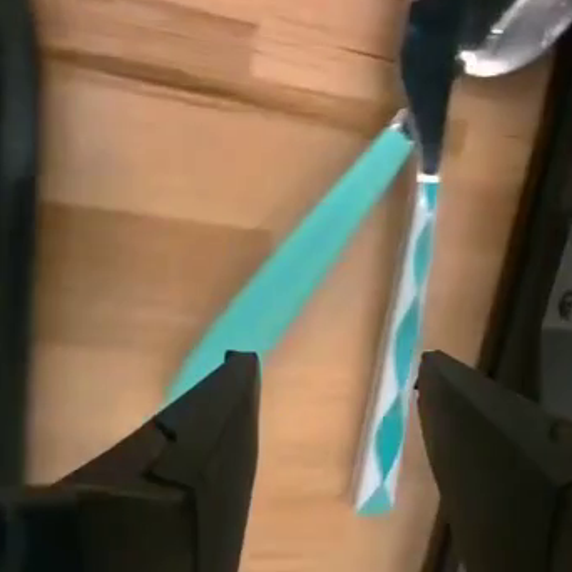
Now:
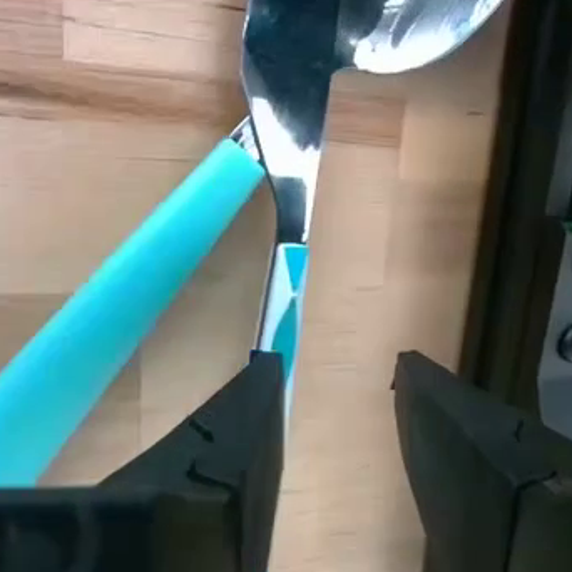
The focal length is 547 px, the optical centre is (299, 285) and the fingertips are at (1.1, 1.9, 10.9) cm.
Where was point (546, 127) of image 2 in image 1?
[566, 149]
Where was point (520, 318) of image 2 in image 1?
[535, 285]
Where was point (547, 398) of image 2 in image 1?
[546, 344]
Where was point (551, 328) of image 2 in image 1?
[554, 291]
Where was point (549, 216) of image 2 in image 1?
[561, 212]
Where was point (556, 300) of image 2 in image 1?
[559, 271]
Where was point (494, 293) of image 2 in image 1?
[519, 271]
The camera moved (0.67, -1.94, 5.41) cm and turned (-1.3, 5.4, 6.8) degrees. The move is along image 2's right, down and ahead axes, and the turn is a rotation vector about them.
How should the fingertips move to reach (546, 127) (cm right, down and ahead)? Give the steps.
In image 1: (566, 149)
Lens distortion: small
With the camera's turn undone = (566, 149) rotated by (1.3, -5.4, -6.8) degrees = (489, 115)
Disparity in x = 489 − 546 = -57 px
Pixels from centre = 489 − 299 = 190 px
Depth = (focal length × move right − pixels from centre × move ahead) ÷ disparity = (547 × 0.67 − 190 × 5.41) ÷ (-57) = (366.49 − 1027.9) ÷ (-57) = -661.41 ÷ (-57) = 11.6 cm
Right of the camera = (x − centre x) × depth ÷ focal length = (546 − 299) × 11.6 ÷ 547 = 5.2 cm
Down from the camera = (y − centre y) × depth ÷ focal length = (127 − 285) × 11.6 ÷ 547 = -3.4 cm
From the fingertips = (right, down, depth) − fingertips = (5.2, -3.4, 11.6) − (1.1, 1.9, 10.9) = (4.1, -5.3, 0.7) cm
Would the fingertips close on that exact spot? no
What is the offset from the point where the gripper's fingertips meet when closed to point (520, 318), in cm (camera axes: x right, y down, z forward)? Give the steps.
In image 1: (535, 285)
Lens distortion: small
With the camera's turn undone = (535, 285) rotated by (1.3, -5.4, -6.8) degrees = (474, 249)
Disparity in y = 249 − 318 = -69 px
Pixels from centre = 249 − 285 = -36 px
Depth = (focal length × move down − pixels from centre × move ahead) ÷ disparity = (547 × (-1.94) − (-36) × 5.41) ÷ (-69) = (-1061.18 − (-194.76)) ÷ (-69) = -866.42 ÷ (-69) = 12.6 cm
Right of the camera = (x − centre x) × depth ÷ focal length = (520 − 299) × 12.6 ÷ 547 = 5.1 cm
Down from the camera = (y − centre y) × depth ÷ focal length = (318 − 285) × 12.6 ÷ 547 = 0.8 cm
From the fingertips = (right, down, depth) − fingertips = (5.1, 0.8, 12.6) − (1.1, 1.9, 10.9) = (4.0, -1.1, 1.7) cm
Would the fingertips close on that exact spot? no
